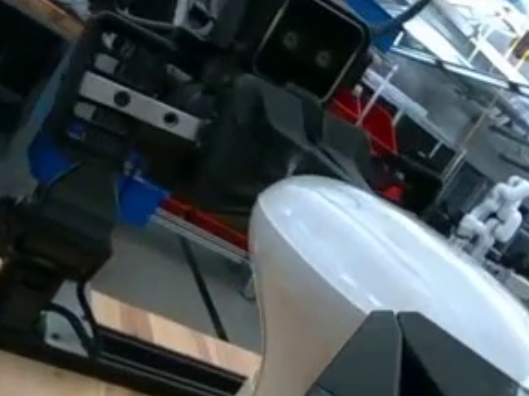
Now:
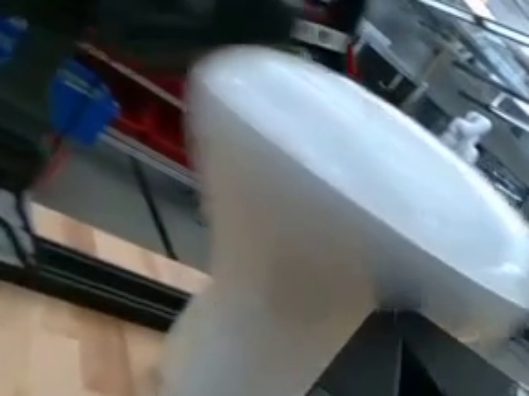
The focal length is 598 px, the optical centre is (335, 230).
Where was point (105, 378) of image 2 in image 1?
out of view
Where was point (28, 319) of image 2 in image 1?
out of view
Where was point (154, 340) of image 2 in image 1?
out of view
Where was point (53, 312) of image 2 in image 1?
out of view
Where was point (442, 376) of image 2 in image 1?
on the gripper
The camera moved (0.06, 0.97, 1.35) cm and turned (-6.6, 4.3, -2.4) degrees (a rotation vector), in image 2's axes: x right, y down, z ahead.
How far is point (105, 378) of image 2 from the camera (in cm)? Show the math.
Match in image 1: out of view, so can't triangulate
Estimated depth ~ 49.5 cm
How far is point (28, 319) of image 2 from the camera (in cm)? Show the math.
Match in image 1: out of view, so can't triangulate
Estimated depth ~ 48.9 cm
